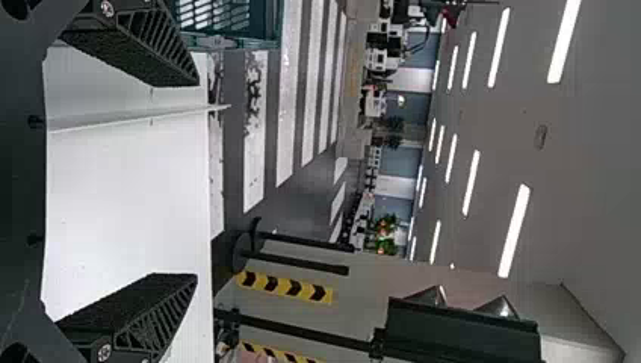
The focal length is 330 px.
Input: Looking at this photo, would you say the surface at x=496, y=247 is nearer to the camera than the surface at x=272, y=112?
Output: nope
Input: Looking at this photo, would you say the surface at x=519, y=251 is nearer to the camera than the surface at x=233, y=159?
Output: nope
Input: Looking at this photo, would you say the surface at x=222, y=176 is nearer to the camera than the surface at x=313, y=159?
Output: yep
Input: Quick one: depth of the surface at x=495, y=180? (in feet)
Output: 16.0
